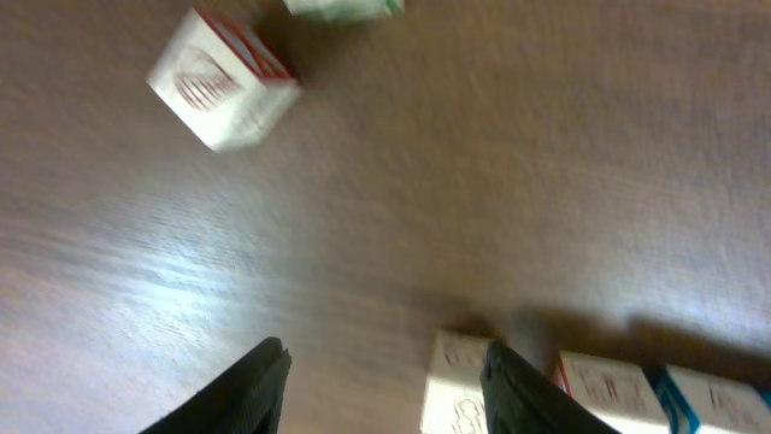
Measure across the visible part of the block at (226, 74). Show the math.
Actual span ≈ 3.8 cm
Opposite edges: (182, 119), (259, 41)
Span in pixels = √((259 - 182)² + (119 - 41)²) = 110 px
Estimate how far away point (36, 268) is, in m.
0.217
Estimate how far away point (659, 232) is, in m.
0.136
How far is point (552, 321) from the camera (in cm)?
15.6
